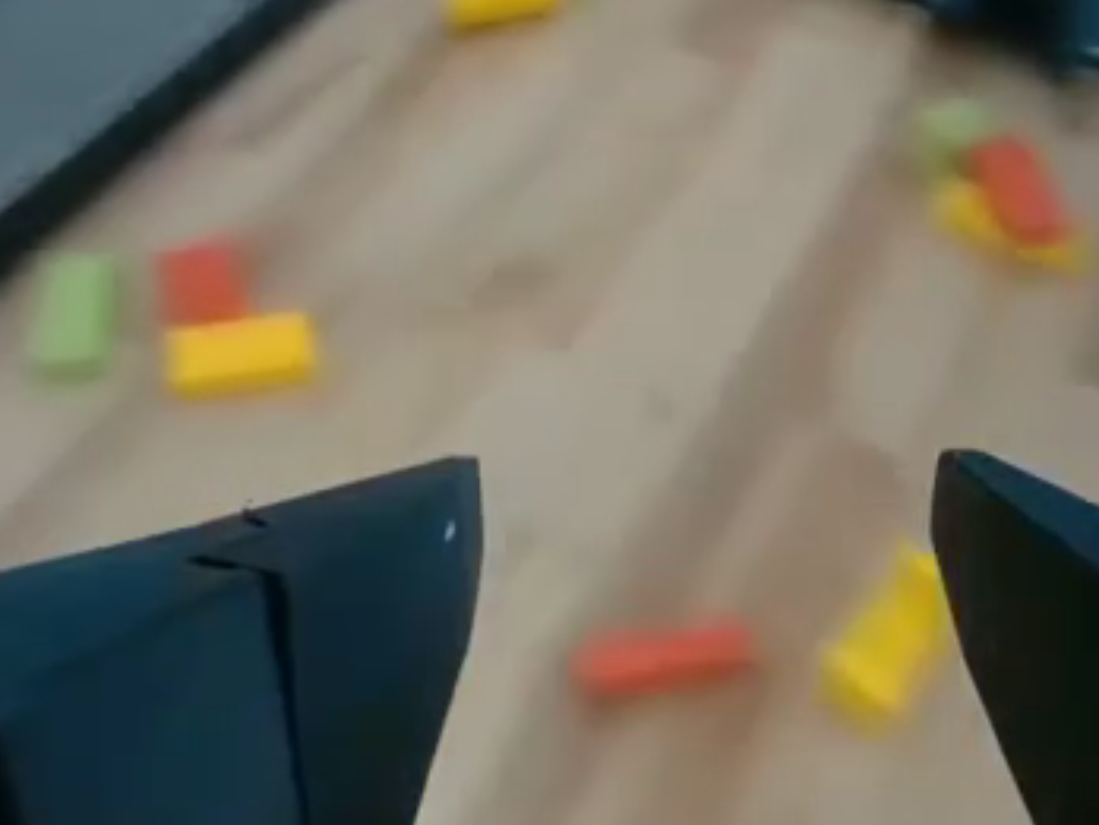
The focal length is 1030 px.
An arm moving in from the image's left side grabs the first object it reaches horizontally. Which is it, the red block at pixel 203,279 or the red bar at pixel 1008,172?

the red block

Which would a vertical shutter slit moving right-to-left across the frame expose first, the red bar or the red block at pixel 203,279?

the red bar

